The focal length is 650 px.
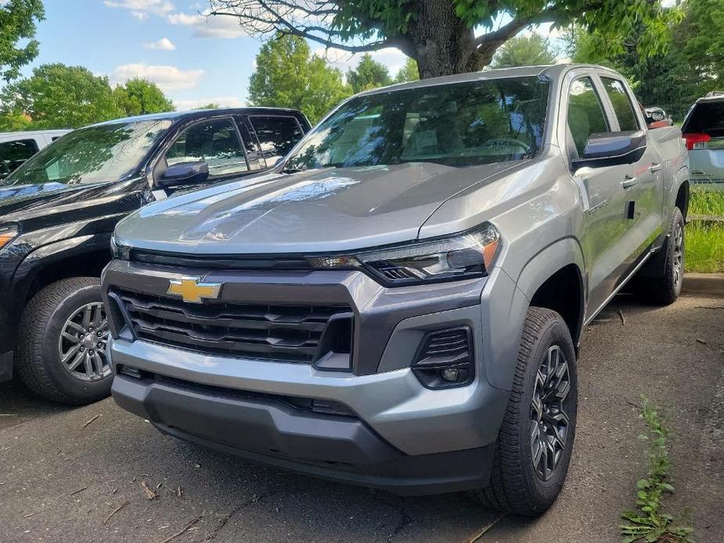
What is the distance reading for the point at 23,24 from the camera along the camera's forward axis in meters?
17.1

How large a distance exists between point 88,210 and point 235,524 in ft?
7.83

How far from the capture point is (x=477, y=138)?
11.0 feet

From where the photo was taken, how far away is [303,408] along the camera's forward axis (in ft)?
7.40

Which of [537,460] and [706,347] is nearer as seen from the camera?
[537,460]

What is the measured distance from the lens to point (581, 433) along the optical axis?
3291 millimetres

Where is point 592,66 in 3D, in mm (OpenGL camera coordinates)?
(1499, 1328, -4215)

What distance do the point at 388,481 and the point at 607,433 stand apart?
61.2 inches

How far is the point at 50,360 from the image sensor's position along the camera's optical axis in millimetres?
3922

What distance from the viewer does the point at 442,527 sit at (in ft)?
8.58

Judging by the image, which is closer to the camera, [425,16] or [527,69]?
[527,69]

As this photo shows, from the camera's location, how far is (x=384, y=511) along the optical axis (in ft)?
9.09

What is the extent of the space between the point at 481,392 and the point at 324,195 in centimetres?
109

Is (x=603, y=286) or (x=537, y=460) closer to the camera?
(x=537, y=460)

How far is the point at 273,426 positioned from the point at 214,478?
111 cm

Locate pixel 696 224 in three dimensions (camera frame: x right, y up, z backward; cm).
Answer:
(352, 50, -684)

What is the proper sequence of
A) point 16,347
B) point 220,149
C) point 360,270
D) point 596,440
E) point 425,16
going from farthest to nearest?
point 425,16
point 220,149
point 16,347
point 596,440
point 360,270

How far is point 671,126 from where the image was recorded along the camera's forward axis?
18.3 ft

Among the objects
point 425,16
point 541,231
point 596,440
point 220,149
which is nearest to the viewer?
point 541,231

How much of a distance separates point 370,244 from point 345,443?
666 millimetres

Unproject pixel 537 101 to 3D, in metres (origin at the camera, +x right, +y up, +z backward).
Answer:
(0.92, 0.89, -3.39)

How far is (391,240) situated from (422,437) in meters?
0.66

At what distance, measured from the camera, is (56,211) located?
4016 mm
